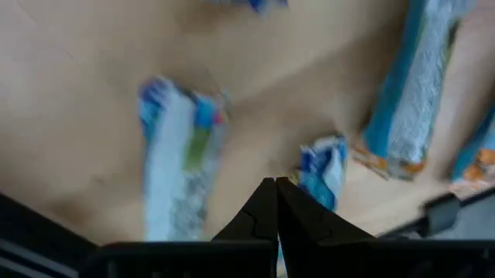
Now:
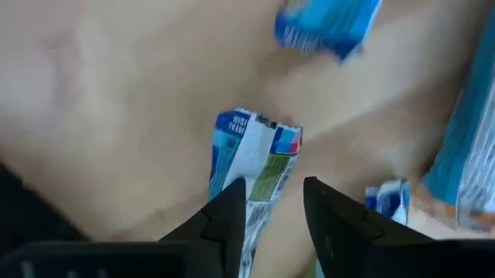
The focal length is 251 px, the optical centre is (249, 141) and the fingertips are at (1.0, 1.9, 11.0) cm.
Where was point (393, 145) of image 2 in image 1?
[333, 100]
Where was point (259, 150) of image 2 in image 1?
[183, 126]
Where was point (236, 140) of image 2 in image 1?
[160, 112]
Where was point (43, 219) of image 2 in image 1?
out of view
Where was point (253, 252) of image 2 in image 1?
[202, 215]
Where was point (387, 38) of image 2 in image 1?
out of view
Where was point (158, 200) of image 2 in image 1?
[95, 167]
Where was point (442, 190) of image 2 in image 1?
[373, 145]
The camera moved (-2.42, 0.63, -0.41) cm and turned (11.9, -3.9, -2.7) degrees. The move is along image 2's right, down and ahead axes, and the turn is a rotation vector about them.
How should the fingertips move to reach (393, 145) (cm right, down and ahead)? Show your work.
In image 1: (333, 100)
Lens distortion: small
With the camera's turn undone = (333, 100) rotated by (-11.9, 3.9, 2.7) degrees = (352, 157)
Shift in x = 352 - 393 = -41 px
Pixels from centre = 352 - 249 = 103 px
Depth = (focal length * move right - pixels from centre * move ahead) / shift = (251 * (-2.42) - 103 * (-0.41)) / (-41) = (-607.42 - (-42.23)) / (-41) = -565.19 / (-41) = 13.8 cm
Right of the camera = (x - centre x) * depth / focal length = (393 - 249) * 13.8 / 251 = 7.9 cm
Down from the camera = (y - centre y) * depth / focal length = (145 - 141) * 13.8 / 251 = 0.2 cm
From the fingertips = (right, down, depth) - fingertips = (7.9, 0.2, 13.8) - (1.0, 1.9, 11.0) = (6.9, -1.7, 2.8) cm
Is that point where the fingertips would close? no
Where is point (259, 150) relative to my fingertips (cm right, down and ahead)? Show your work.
In image 1: (183, 126)
Lens distortion: small
With the camera's turn undone = (183, 126) rotated by (-11.9, 3.9, 2.7) degrees = (200, 176)
Shift in x = 200 - 259 = -59 px
Pixels from centre = 200 - 249 = -49 px
Depth = (focal length * move right - pixels from centre * move ahead) / shift = (251 * (-2.42) - (-49) * (-0.41)) / (-59) = (-607.42 - 20.09) / (-59) = -627.51 / (-59) = 10.6 cm
Right of the camera = (x - centre x) * depth / focal length = (259 - 249) * 10.6 / 251 = 0.4 cm
Down from the camera = (y - centre y) * depth / focal length = (150 - 141) * 10.6 / 251 = 0.4 cm
From the fingertips = (right, down, depth) - fingertips = (0.4, 0.4, 10.6) - (1.0, 1.9, 11.0) = (-0.6, -1.5, -0.4) cm
Is that point where the fingertips would close? maybe
